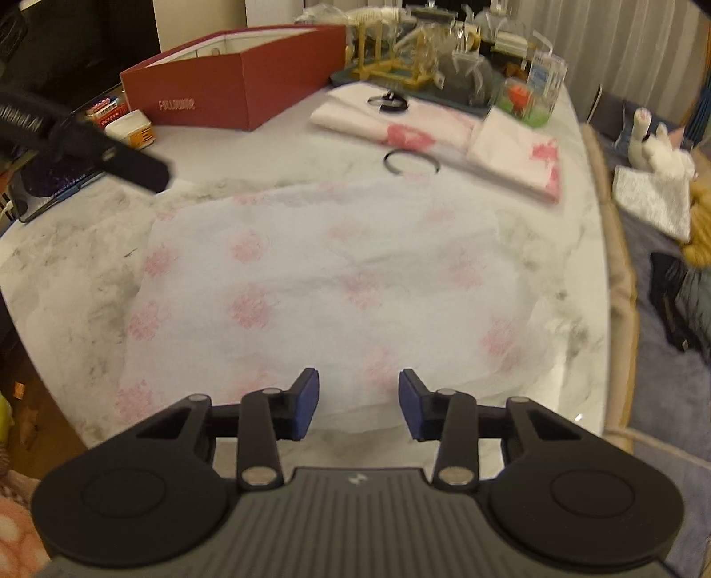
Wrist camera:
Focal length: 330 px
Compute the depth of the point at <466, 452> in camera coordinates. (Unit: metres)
0.06

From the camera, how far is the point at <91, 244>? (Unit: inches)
9

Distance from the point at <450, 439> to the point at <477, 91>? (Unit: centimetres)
47

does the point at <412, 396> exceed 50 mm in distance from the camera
yep

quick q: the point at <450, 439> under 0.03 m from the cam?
nope

